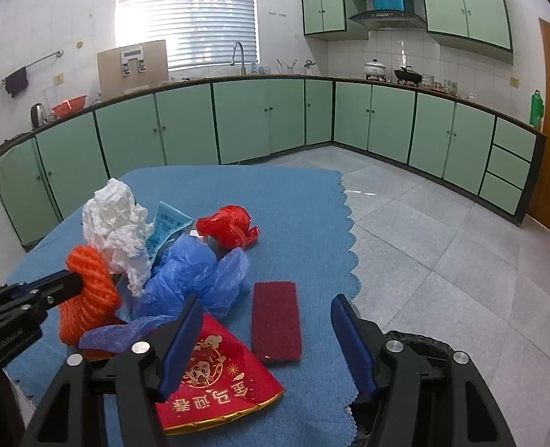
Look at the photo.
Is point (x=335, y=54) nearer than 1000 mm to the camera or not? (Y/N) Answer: N.
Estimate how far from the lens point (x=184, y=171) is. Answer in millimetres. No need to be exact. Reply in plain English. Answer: The camera sees point (x=184, y=171) at a depth of 542 mm.
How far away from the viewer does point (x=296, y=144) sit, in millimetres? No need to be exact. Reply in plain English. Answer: Point (x=296, y=144) lies at roughly 2248 mm from the camera.
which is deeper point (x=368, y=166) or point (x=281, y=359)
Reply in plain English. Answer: Of point (x=368, y=166) and point (x=281, y=359), the one farther from the camera is point (x=368, y=166).
